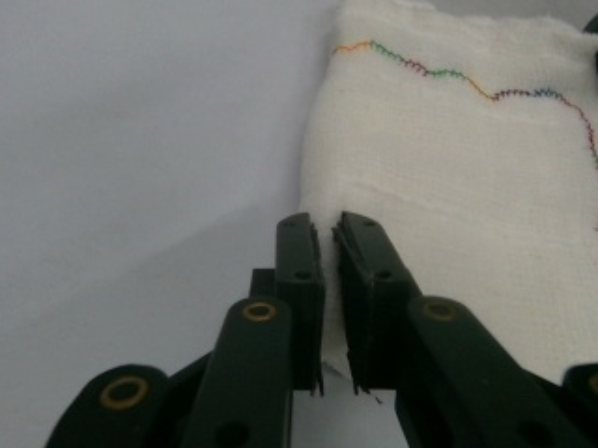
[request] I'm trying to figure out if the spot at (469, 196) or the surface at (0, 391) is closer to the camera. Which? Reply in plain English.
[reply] The surface at (0, 391) is closer to the camera.
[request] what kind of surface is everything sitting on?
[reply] It's a plain, smooth, pale white or grey surface.
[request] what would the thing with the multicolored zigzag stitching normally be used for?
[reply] wiping or drying things
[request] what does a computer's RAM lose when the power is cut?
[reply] the data stored in it
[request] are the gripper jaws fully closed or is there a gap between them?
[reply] slightly open, small gap
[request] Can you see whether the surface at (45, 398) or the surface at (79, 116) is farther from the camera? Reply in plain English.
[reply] The farther one is the surface at (79, 116).
